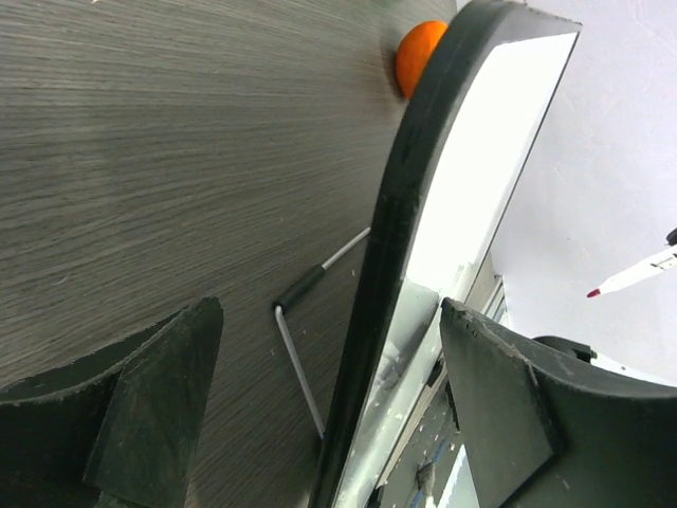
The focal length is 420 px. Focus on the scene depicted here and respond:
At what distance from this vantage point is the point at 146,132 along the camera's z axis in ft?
0.638

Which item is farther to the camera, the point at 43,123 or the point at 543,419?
the point at 43,123

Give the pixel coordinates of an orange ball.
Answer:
[422,54]

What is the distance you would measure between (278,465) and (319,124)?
0.789 feet

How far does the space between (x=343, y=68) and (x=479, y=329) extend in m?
0.310

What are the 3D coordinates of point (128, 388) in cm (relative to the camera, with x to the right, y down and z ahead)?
(-4.3, 2.7, 8.4)

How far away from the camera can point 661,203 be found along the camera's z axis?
2.253 ft

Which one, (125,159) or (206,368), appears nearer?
(206,368)

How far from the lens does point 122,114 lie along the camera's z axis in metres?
0.184

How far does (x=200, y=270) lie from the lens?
0.706ft

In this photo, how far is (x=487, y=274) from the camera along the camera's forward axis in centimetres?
75.9

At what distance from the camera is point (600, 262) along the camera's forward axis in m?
0.756

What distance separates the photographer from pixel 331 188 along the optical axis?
0.328 m

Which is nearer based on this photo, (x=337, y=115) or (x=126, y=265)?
(x=126, y=265)

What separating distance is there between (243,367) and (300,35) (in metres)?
0.241

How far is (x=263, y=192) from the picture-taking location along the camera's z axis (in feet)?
0.857

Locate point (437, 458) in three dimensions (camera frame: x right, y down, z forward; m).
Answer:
(0.111, 0.230, 0.469)

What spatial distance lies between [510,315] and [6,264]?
2.868 feet
